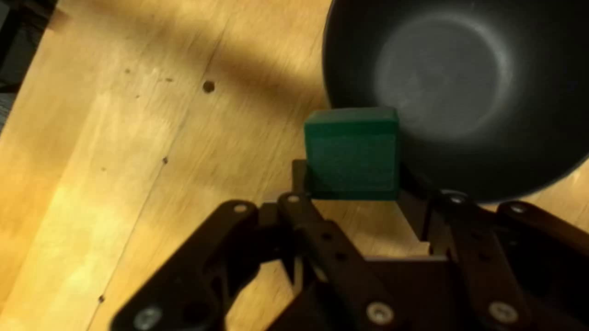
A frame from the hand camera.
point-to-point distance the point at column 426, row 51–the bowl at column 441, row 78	0.023 m
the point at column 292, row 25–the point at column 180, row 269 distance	0.245 m
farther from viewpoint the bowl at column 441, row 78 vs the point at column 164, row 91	the point at column 164, row 91
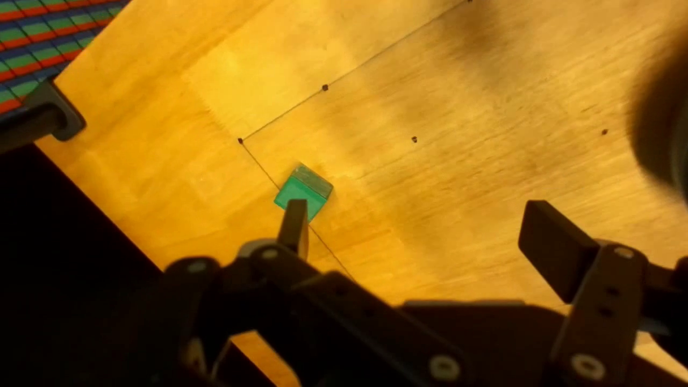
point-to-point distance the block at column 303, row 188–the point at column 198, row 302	0.271 m
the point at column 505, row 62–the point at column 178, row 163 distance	0.324 m
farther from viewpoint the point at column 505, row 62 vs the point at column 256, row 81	the point at column 256, row 81
